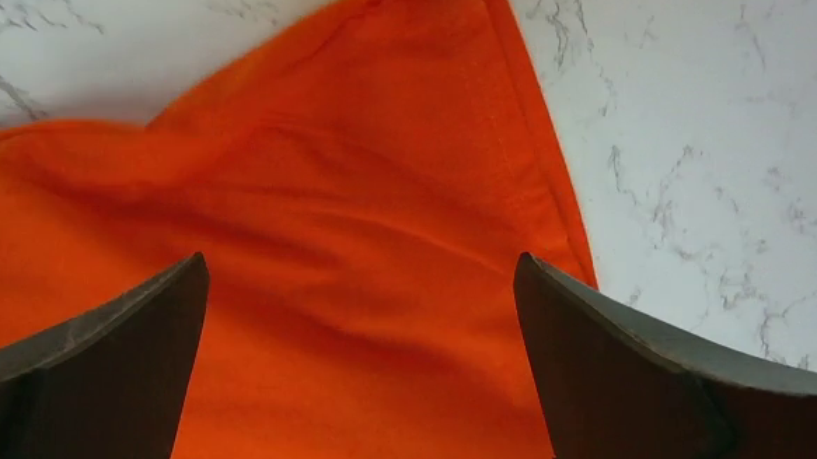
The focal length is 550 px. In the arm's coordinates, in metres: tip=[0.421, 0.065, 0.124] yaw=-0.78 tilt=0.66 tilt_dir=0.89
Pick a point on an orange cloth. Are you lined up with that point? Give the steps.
Orange cloth: pixel (360, 177)
Where the gripper would land if it went straight down: (378, 196)
Offset right in the image ≈ -0.008 m
Offset up in the image ≈ 0.009 m
Image right, in the arm's axes = (cos(yaw), sin(yaw)) = (cos(-0.78), sin(-0.78)) = (0.711, -0.703)
Image up, in the arm's axes = (-sin(yaw), cos(yaw)) = (0.703, 0.711)
Move = offset right × image right + offset up × image up = -0.008 × (0.711, -0.703) + 0.009 × (0.703, 0.711) = (0.001, 0.012) m
New position = tip + move = (0.421, 0.065) + (0.001, 0.012) = (0.422, 0.077) m
Length of the move = √(0.001² + 0.012²) = 0.012 m
Lined up (within 0.02 m)? 0.012 < 0.02, so yes
